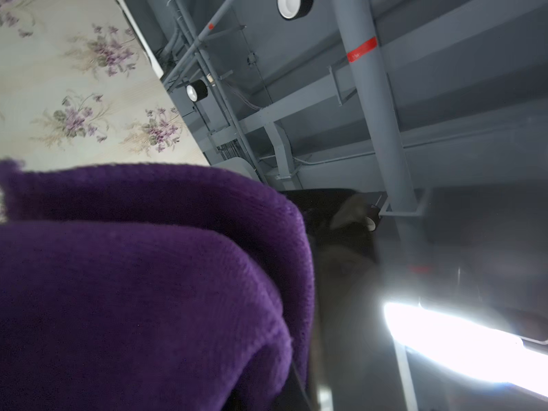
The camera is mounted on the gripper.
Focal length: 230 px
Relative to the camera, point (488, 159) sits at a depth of 1.6 m.
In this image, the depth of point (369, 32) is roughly 1.4 m.
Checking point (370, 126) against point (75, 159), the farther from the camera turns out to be point (370, 126).
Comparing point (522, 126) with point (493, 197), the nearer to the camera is point (522, 126).
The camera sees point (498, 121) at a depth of 1.6 m.
